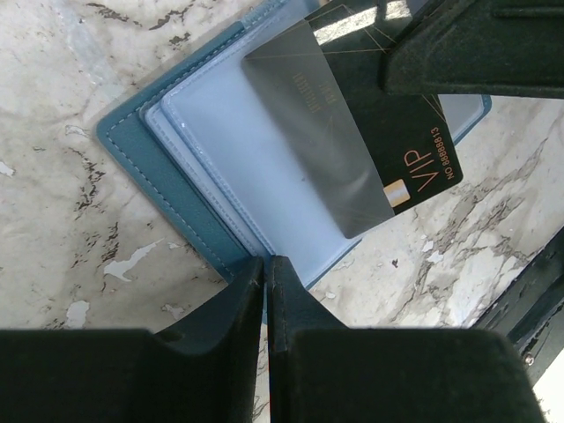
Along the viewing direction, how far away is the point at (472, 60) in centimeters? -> Around 12.0 cm.
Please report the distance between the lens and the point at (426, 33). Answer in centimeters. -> Around 11.7 cm.
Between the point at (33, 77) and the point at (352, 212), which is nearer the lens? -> The point at (33, 77).
